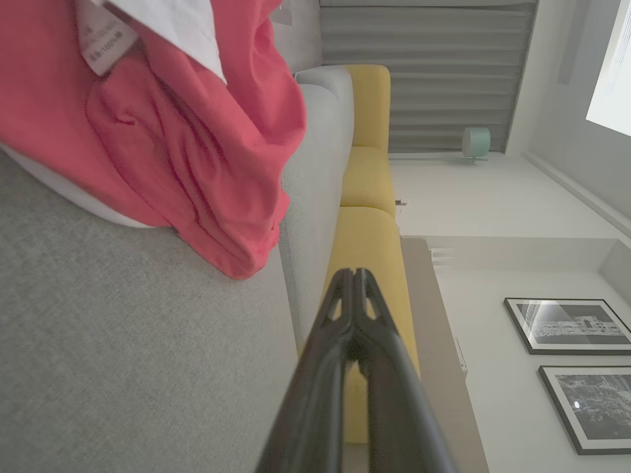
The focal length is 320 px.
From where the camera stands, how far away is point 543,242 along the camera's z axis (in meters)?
2.020

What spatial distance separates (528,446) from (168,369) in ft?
5.122

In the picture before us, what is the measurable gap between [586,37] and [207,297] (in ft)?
12.666

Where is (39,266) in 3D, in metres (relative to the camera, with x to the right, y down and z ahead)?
(-0.106, 0.012, 0.132)

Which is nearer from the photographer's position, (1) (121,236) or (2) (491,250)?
(1) (121,236)

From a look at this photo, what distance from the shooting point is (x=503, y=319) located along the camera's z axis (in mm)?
1766

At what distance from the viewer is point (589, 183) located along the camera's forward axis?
8.236 feet

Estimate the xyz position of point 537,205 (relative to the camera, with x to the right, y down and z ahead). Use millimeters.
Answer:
(1802, -255, 2430)

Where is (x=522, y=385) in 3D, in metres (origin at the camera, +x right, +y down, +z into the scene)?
(0.992, 0.716, 1.398)

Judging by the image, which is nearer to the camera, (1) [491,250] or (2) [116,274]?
(2) [116,274]

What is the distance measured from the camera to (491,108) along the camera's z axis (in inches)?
135.00

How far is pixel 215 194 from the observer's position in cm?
18.3

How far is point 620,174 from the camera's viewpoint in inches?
85.75

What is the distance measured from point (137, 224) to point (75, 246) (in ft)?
0.100

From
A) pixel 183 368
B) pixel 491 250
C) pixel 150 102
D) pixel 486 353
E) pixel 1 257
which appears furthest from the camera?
pixel 491 250

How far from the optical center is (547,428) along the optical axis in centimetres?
121.0

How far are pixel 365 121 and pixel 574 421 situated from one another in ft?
8.324

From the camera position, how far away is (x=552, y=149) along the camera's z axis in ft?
10.013

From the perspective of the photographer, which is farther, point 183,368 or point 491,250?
point 491,250

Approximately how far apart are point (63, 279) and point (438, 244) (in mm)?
2208

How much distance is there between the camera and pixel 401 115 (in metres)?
3.652

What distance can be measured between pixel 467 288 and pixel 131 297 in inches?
85.77

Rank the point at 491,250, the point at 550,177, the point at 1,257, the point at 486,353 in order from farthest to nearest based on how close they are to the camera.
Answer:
the point at 550,177 → the point at 491,250 → the point at 486,353 → the point at 1,257
